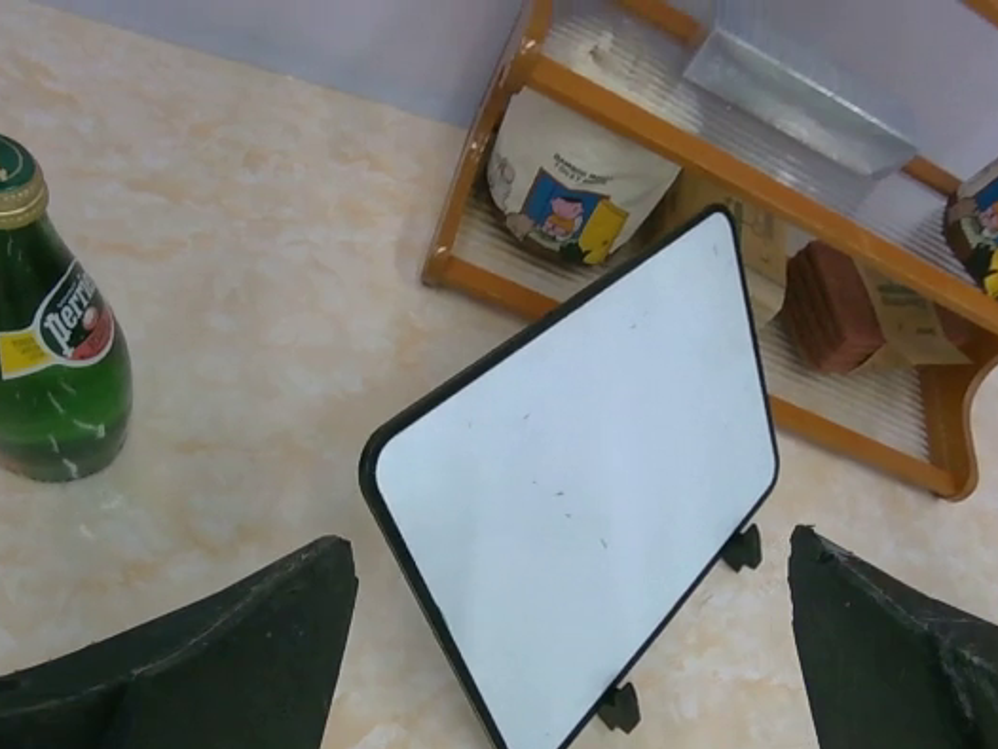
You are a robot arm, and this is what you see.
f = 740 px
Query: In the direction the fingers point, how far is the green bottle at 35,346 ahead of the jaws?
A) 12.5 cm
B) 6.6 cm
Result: A
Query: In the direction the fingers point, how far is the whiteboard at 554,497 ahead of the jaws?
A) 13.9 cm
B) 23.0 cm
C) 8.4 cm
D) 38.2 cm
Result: A
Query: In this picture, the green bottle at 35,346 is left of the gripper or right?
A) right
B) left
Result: B
